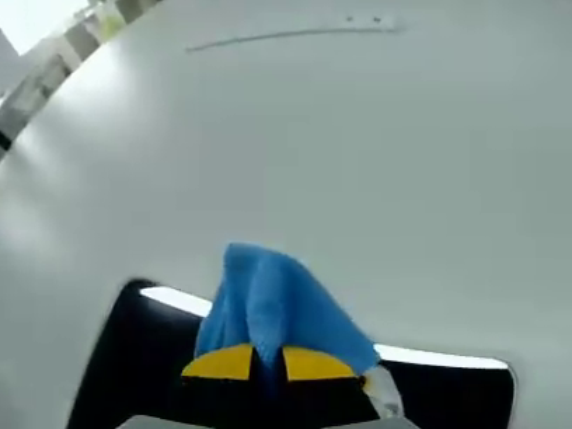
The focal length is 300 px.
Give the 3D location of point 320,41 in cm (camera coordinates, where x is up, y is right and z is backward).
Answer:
(19.1, 4.2, -28.7)

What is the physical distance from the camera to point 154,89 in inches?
12.46

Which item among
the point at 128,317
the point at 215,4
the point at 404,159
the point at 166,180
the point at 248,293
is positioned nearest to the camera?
the point at 248,293

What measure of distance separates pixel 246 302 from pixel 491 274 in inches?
5.01

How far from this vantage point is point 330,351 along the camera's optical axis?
4.39 inches

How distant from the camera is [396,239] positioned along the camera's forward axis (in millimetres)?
152

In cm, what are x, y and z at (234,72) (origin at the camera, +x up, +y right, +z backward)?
(15.1, -5.1, -28.6)

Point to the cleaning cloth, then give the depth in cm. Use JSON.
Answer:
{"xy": [274, 299], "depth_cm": 11.9}

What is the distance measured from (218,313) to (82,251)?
152mm

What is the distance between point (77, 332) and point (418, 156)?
26.3 cm

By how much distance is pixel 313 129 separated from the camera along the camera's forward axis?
0.210 metres

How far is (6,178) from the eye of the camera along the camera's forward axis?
345 millimetres

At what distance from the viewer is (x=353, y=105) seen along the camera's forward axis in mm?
216

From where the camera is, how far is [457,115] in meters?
0.189

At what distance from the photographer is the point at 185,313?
150 mm

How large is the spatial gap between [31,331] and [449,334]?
0.299 meters

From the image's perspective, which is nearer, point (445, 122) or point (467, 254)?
point (467, 254)

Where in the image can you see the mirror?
[140,362]

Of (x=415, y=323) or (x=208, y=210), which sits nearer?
(x=415, y=323)
